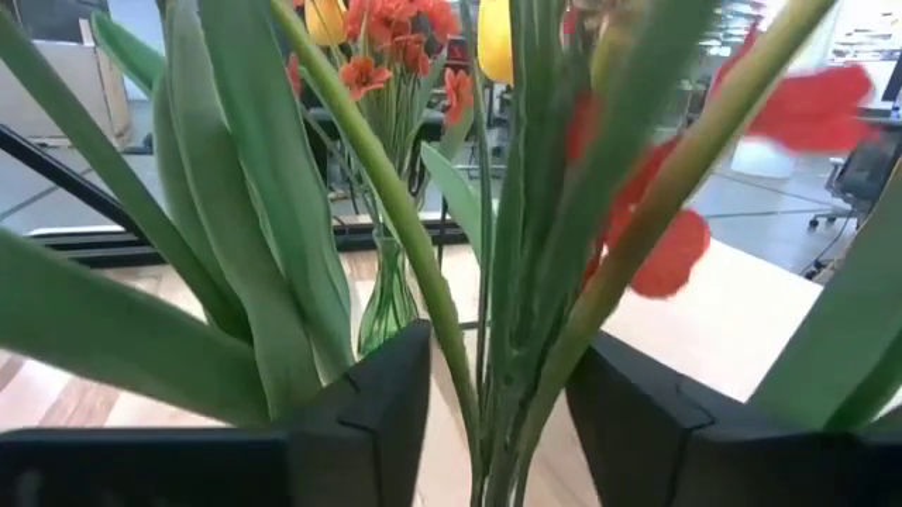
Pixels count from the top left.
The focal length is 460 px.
how far do I still have to push forward to be even with the green vase near (389, 311)
A) 86 cm
B) 146 cm
C) 29 cm
D) 50 cm

C) 29 cm

Sideways move to line up with the green vase near (389, 311), please.
A) right 7 cm
B) left 7 cm

B) left 7 cm

